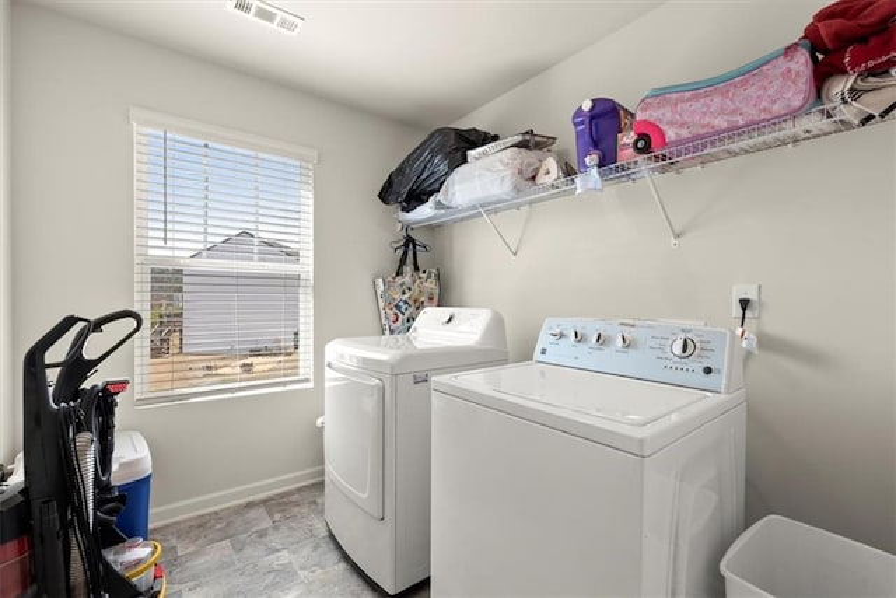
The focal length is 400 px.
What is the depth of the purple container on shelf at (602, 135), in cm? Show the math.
Edges: (602, 97), (602, 168)
True size ≈ 28.8 cm
Size in pixels = 168 − 97 = 71 px
Depth = focal length × true size / size in pixels = 400 × 28.8 / 71 = 162.3 cm
